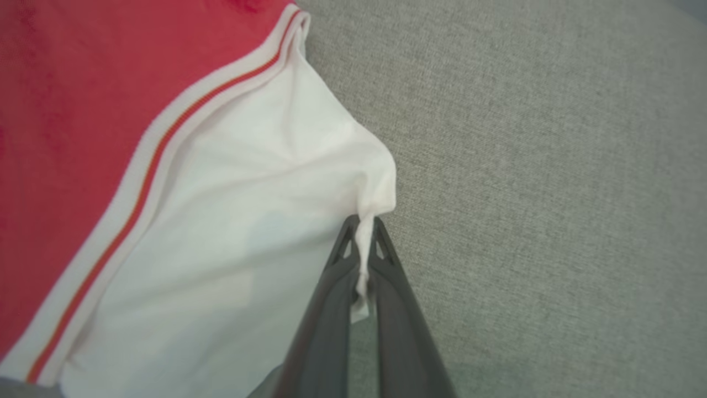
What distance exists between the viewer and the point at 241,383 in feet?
0.307

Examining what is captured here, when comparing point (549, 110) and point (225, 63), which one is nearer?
point (225, 63)

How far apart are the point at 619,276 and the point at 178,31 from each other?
8.66 inches

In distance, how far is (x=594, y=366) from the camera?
116mm

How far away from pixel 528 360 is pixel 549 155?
0.302ft

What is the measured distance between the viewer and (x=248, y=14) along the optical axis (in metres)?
0.107

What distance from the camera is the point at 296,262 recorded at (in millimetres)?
98

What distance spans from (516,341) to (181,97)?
0.539 ft

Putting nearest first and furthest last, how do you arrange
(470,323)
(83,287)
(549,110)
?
(83,287)
(470,323)
(549,110)

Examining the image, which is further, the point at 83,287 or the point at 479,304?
the point at 479,304

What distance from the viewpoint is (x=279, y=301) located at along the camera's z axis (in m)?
0.097

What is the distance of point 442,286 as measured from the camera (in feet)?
0.361

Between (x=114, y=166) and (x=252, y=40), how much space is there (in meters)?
0.069

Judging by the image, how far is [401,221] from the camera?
0.366ft

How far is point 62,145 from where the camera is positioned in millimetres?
91

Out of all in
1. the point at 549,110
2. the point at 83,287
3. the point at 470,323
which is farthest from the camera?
the point at 549,110

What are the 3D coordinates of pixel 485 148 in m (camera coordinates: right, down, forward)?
(0.060, -0.022, 0.122)

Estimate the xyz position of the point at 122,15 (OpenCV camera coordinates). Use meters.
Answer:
(-0.090, -0.071, 0.100)

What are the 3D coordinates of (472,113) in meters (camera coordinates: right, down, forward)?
(0.055, -0.039, 0.124)

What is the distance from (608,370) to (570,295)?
41 millimetres

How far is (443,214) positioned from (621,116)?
0.117m

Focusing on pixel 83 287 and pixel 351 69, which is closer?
pixel 83 287

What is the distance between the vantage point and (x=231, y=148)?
3.94 inches
